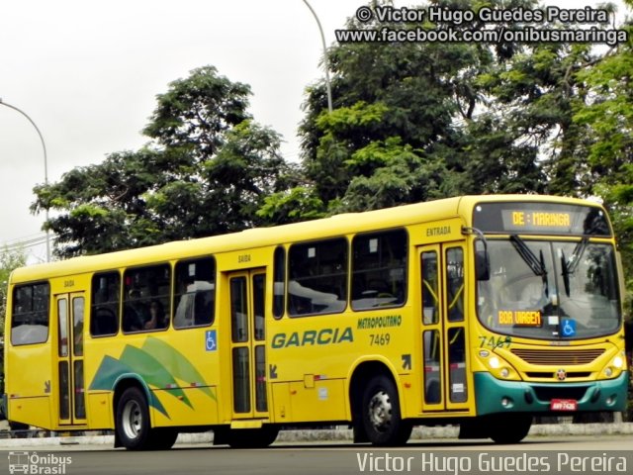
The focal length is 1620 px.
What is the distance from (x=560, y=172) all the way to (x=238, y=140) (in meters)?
13.4

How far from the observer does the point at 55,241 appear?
49.8 m

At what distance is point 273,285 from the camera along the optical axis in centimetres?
2248

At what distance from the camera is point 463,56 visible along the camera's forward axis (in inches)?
1700

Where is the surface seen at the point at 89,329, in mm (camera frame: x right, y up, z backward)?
(-3687, -1486, -26359)

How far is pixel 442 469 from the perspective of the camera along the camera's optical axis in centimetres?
1394

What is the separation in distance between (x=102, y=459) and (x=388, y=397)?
3682 mm

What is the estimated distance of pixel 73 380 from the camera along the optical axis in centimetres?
2659

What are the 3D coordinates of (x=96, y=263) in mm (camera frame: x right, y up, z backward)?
(-3581, -426, -26406)

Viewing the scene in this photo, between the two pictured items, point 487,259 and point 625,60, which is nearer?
point 487,259

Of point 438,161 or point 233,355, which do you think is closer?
point 233,355

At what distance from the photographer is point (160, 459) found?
19781 mm

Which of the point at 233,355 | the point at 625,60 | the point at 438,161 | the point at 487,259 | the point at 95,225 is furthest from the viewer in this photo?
the point at 95,225

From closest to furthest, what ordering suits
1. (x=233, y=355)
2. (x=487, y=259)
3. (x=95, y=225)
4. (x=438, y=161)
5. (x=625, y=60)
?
(x=487, y=259) < (x=233, y=355) < (x=625, y=60) < (x=438, y=161) < (x=95, y=225)

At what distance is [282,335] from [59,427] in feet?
20.2

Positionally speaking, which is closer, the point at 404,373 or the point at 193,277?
the point at 404,373

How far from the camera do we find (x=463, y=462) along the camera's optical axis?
14.8 m

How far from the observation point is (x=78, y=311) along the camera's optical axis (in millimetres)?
26625

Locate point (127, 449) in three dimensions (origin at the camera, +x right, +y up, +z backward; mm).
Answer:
(-2973, -3330, -25469)

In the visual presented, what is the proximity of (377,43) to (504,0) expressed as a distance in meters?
3.69

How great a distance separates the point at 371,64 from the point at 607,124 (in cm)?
1175

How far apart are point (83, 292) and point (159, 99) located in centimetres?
2433

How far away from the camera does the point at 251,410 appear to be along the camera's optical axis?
905 inches
